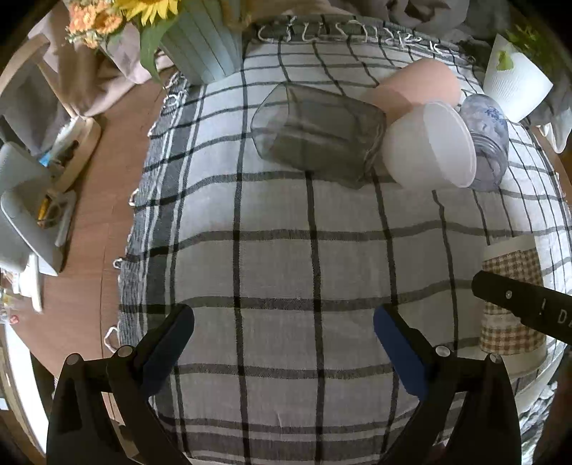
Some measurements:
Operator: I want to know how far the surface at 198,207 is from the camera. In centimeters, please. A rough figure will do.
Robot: 18 centimeters or so.
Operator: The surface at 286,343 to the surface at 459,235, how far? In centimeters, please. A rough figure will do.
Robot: Roughly 17 centimeters.
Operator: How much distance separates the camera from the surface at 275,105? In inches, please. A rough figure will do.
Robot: The depth is 6 inches.
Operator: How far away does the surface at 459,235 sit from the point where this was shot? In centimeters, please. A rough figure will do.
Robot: That's 15 centimeters.
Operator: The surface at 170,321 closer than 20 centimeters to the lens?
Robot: yes
